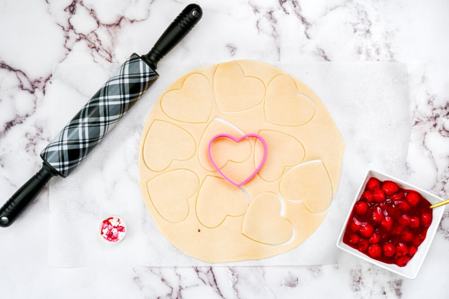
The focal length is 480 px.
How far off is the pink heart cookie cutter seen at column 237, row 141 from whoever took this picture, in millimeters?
Maybe 695 millimeters.

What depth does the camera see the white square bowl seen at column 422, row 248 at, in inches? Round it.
Approximately 26 inches.

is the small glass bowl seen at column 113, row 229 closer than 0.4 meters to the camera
No.

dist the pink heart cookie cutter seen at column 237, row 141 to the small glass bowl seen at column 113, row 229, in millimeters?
About 218 millimeters apart.

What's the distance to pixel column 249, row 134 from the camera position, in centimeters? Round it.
Its depth is about 70 centimeters.

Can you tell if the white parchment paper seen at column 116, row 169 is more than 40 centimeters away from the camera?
Yes.

